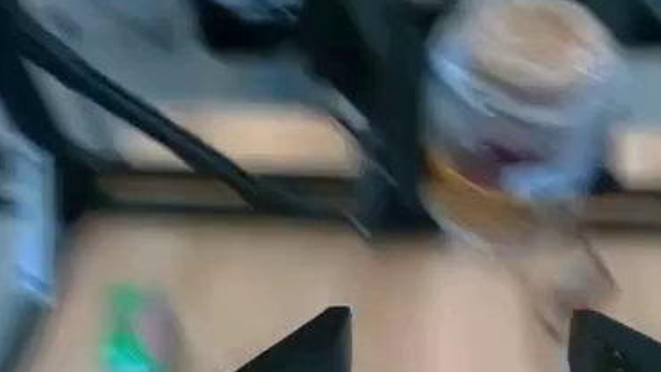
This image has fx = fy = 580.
Depth-wise, of pixel (295, 132) and pixel (2, 15), the nearer is pixel (2, 15).
The distance between the camera and pixel (315, 367) comes out to 3.1 inches.
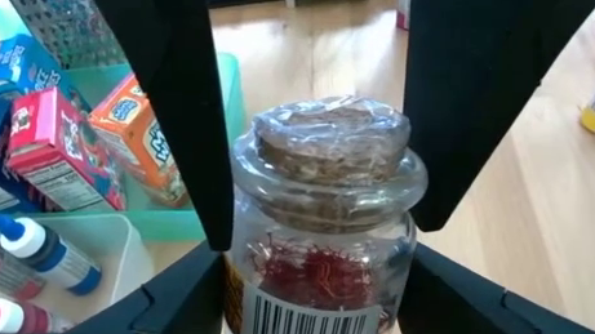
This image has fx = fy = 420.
Depth-wise, of pixel (80, 142) and pixel (393, 310), the nearer is pixel (393, 310).
The distance between the camera and pixel (12, 297) comes out to 13.9 inches.
